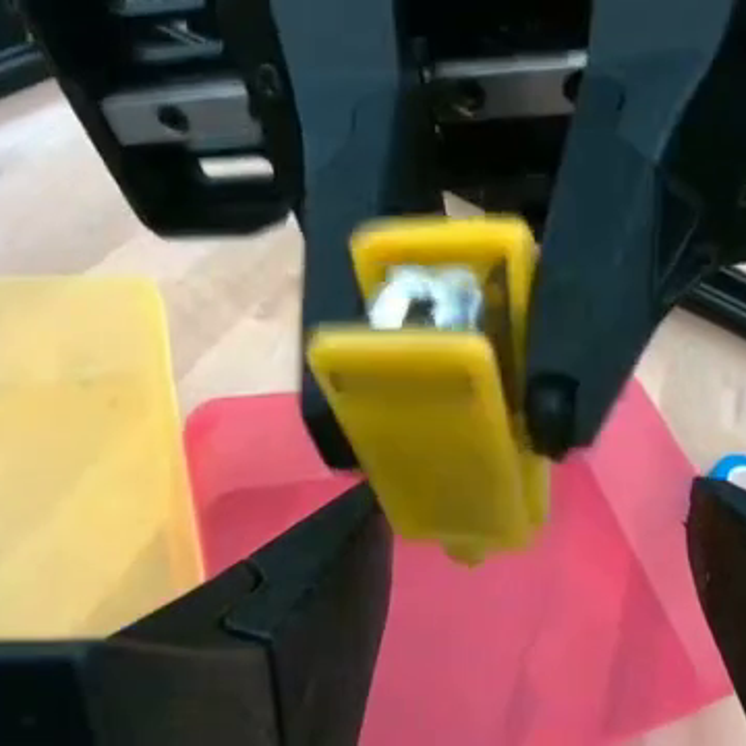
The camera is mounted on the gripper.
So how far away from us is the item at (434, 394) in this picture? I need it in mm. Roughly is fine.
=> 59 mm.
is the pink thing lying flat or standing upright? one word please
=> flat
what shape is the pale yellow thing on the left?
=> it looks like a rectangle with rounded corners, though part of it is cut off.
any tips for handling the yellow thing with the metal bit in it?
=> keep a steady, gentle grip on both sides so it doesn't twist or slip out.
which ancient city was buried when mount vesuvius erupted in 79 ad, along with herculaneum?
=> it was the roman city of pompeii.
